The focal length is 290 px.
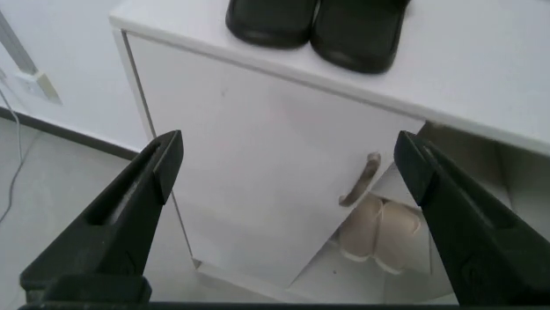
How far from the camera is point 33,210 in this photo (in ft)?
2.84

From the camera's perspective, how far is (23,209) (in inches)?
34.08

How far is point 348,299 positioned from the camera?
682mm

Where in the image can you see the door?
(255, 163)

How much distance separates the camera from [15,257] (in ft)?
2.60

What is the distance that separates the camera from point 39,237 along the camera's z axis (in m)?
0.83

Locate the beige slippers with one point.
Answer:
(384, 229)
